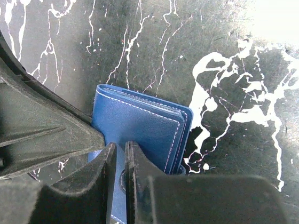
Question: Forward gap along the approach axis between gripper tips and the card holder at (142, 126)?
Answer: Roughly 0.7 cm ahead of the tips.

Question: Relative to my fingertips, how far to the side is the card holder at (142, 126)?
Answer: Probably 1.5 cm to the right.

